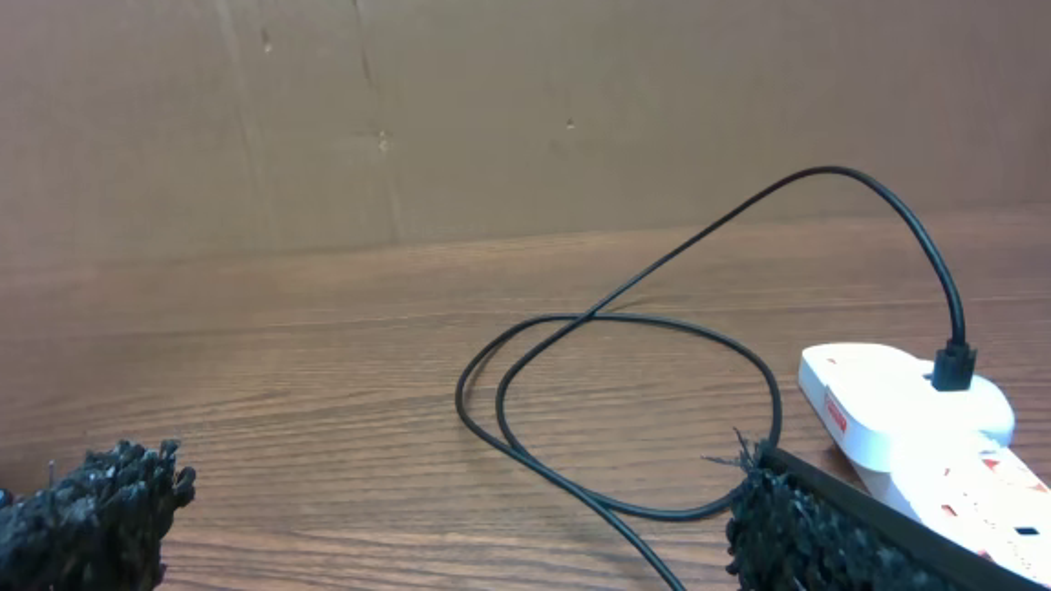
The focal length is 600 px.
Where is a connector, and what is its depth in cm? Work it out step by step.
Location: (955, 359)
Edge pixels: (951, 390), (957, 342)
Size in pixels = √((957 − 951)² + (390 − 342)²) = 48 px
Physical size ≈ 2.4 cm
Depth = focal length × physical size ÷ size in pixels = 600 × 2.4 ÷ 48 = 30.0 cm
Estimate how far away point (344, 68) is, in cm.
57.0
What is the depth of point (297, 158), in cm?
61.2
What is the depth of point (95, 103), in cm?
61.5
